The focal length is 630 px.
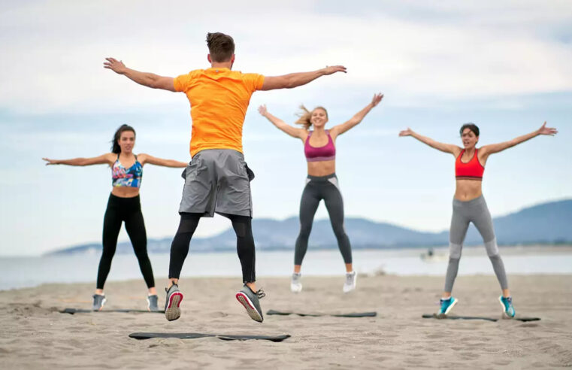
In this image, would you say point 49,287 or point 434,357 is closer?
point 434,357

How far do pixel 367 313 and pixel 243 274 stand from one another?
11.3ft

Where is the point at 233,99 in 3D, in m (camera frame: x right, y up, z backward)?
(-0.48, 0.78, -5.77)

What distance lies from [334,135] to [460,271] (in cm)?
2002

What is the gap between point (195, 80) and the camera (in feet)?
19.1

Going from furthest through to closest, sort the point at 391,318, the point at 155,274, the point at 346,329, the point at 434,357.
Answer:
the point at 155,274, the point at 391,318, the point at 346,329, the point at 434,357

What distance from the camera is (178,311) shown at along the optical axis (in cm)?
553

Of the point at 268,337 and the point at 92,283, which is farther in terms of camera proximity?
the point at 92,283

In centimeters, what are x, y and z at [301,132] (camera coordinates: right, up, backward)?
(24, 82, -994)

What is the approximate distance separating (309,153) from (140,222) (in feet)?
8.86

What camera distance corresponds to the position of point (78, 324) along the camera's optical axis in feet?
23.9

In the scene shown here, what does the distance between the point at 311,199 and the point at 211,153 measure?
4166mm

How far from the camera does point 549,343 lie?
6.39 meters

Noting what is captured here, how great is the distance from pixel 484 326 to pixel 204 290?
314 inches

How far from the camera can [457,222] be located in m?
8.68

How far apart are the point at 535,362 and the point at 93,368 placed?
12.1 ft

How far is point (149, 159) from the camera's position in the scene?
356 inches

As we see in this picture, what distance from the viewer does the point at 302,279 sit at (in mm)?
20188

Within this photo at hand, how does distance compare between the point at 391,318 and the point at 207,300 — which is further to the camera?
the point at 207,300

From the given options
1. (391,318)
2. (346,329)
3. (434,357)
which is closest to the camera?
(434,357)

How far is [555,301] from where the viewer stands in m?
11.5

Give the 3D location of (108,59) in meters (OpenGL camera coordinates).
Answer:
(-1.70, 1.20, -6.06)

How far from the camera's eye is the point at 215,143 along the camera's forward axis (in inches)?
223
